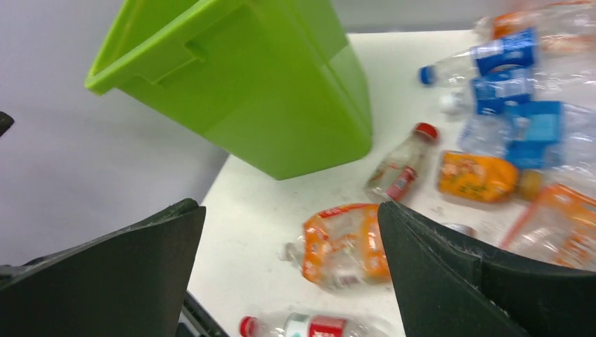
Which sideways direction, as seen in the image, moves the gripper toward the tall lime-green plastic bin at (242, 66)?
Left
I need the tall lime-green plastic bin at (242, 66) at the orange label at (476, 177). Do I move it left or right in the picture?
Right
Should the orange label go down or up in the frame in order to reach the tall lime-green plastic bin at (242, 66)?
Up
